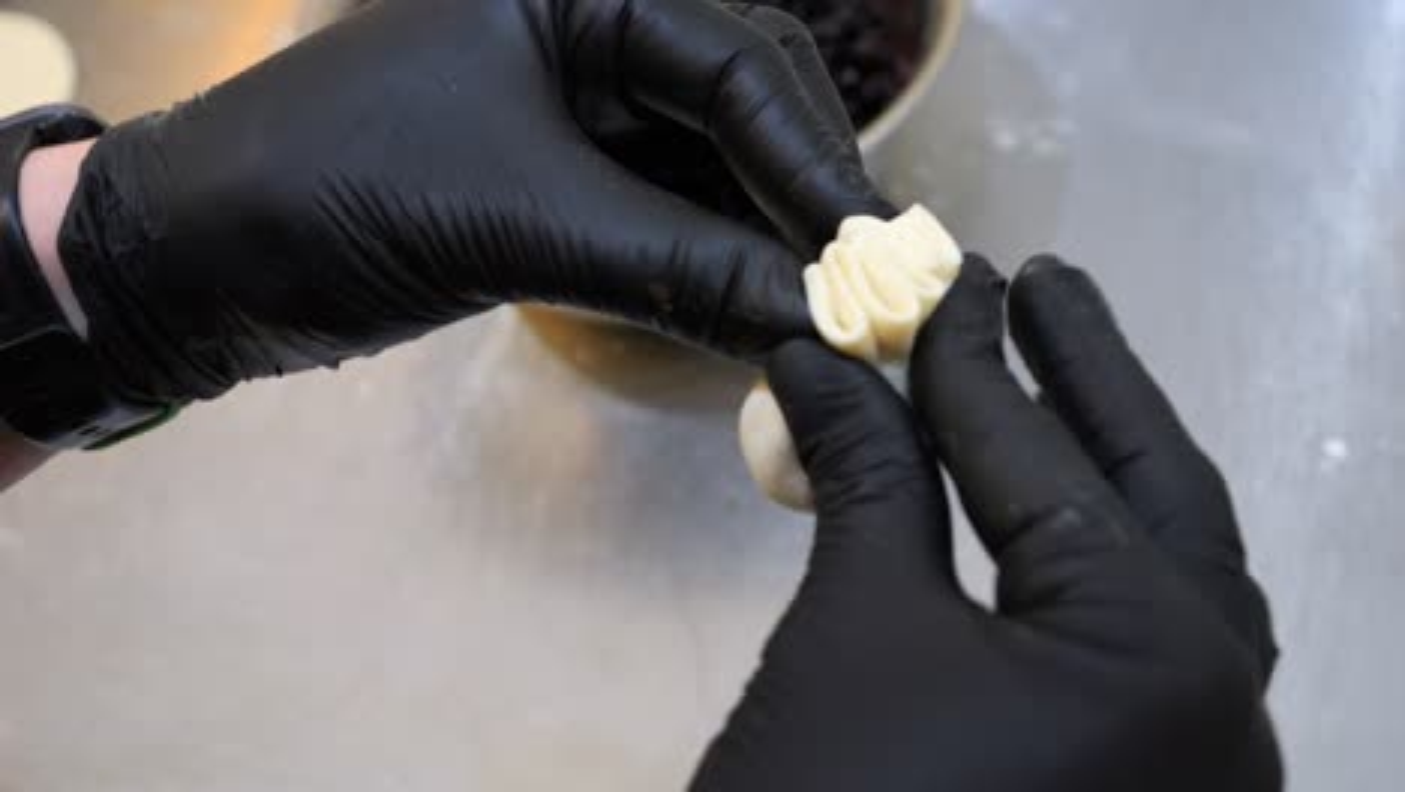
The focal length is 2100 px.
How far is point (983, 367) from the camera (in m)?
0.32
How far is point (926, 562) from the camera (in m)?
0.31
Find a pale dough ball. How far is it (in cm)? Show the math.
Location: (857, 325)
Opposite edges: (758, 484), (926, 211)
Size in the image = √((926 - 758)² + (484 - 211)²) = 321 px
True size ≈ 5.0 cm
Depth = focal length · true size / size in the image = 2100 · 5.0 / 321 = 32.7 cm
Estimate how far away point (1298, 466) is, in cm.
43.5
